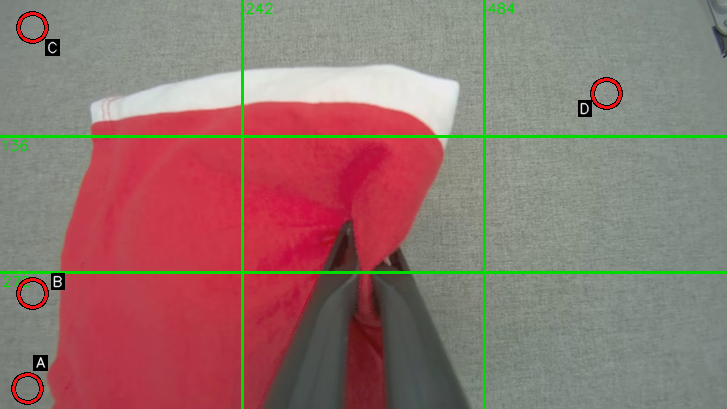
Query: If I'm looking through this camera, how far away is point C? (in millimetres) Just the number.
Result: 153
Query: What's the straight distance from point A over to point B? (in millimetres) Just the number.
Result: 47
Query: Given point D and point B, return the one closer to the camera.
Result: point B
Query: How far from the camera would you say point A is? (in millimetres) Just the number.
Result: 131
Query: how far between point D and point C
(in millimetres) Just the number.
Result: 324
